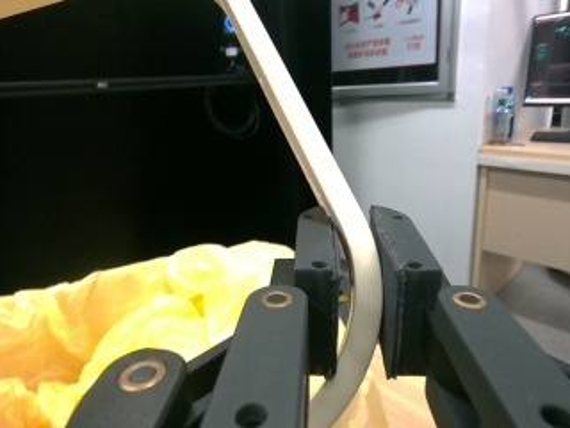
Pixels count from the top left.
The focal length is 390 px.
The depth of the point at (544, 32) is 1.424 metres.
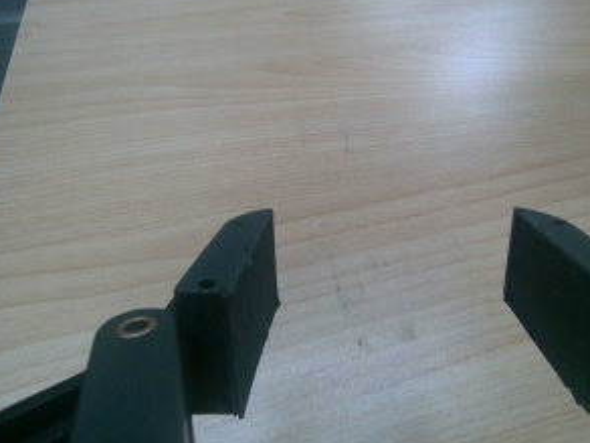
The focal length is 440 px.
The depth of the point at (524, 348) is 0.155 metres.
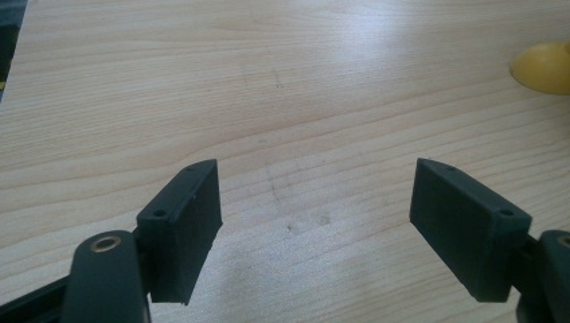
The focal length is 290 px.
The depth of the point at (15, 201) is 0.149 metres.
